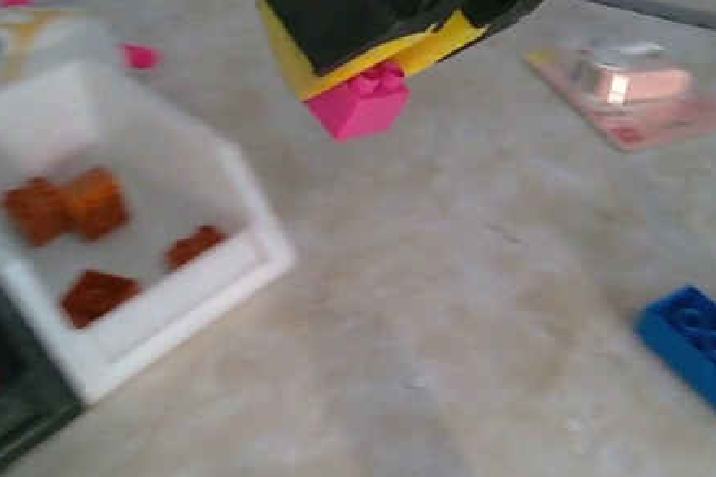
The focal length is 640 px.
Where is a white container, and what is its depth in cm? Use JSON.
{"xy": [77, 118], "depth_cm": 38.6}
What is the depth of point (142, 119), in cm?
35.0
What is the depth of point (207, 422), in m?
0.298
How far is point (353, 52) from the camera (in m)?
0.190
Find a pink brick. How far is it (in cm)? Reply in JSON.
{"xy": [358, 106], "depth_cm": 22.9}
